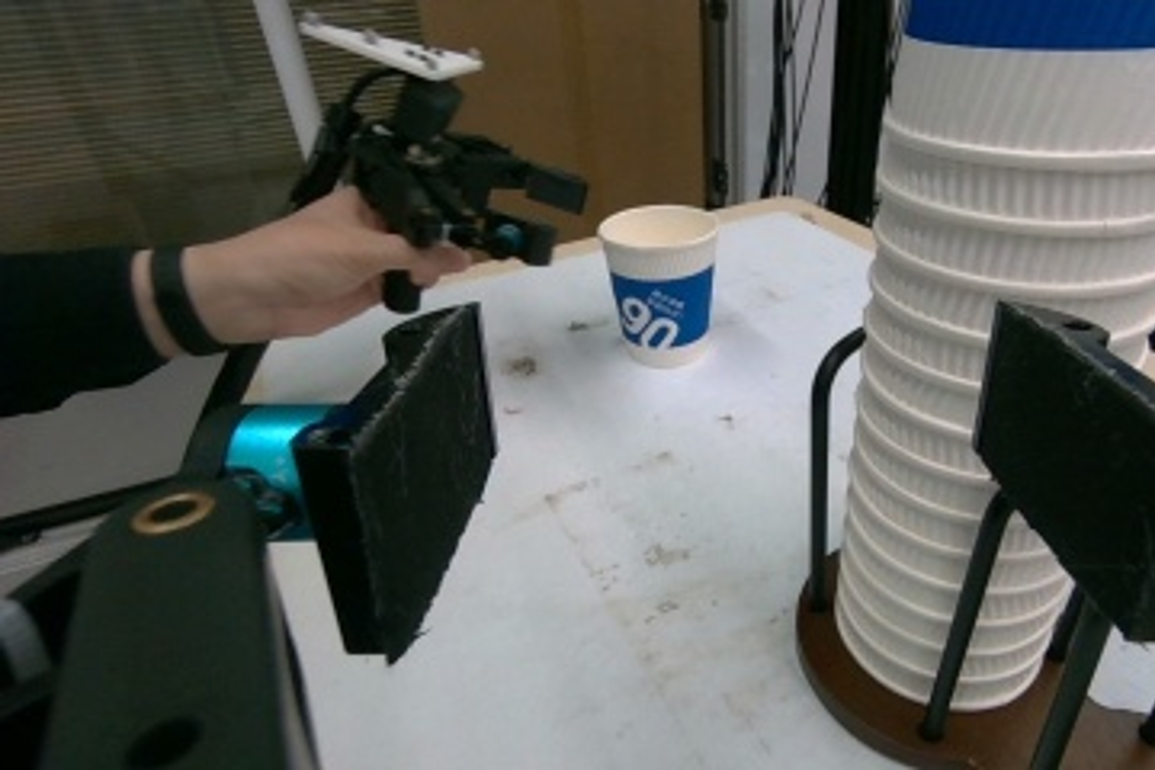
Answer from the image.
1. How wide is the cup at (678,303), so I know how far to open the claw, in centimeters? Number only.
6.2
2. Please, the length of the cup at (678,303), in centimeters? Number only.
11.1
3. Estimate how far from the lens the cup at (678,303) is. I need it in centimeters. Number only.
44.9
